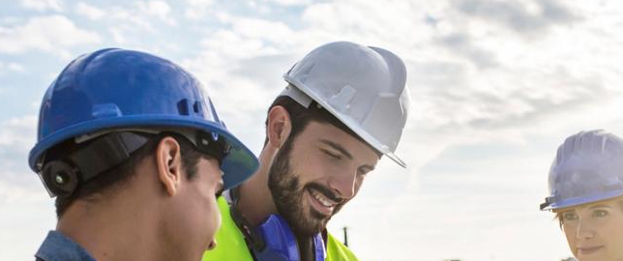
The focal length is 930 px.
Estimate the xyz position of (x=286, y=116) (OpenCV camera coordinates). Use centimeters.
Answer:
(-10, -6, 367)

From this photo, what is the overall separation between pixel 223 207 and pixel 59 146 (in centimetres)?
122

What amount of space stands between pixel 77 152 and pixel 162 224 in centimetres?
26

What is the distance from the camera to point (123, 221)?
207cm

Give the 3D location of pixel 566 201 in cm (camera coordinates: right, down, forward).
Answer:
(125, 35, 447)

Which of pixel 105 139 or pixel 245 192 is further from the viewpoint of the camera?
pixel 245 192

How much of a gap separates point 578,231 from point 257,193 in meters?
1.71

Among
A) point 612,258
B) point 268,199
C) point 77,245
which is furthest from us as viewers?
point 612,258

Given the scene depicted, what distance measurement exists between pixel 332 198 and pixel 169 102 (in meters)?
1.29

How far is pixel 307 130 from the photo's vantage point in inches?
142

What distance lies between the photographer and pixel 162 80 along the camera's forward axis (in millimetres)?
2325

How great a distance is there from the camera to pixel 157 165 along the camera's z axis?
2117 millimetres

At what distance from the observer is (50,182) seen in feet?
6.96

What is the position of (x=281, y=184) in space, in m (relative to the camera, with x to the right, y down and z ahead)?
(-0.11, 0.20, 3.45)

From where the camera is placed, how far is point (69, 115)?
2.24m

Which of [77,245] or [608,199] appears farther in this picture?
[608,199]

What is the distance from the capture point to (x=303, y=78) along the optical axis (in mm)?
3838

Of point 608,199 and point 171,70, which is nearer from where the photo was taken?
point 171,70

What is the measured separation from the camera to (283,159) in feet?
11.5

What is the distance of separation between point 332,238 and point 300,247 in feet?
1.64

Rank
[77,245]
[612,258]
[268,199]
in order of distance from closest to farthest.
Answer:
[77,245] < [268,199] < [612,258]

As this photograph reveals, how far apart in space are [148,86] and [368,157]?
4.91 feet

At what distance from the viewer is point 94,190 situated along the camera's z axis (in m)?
2.09
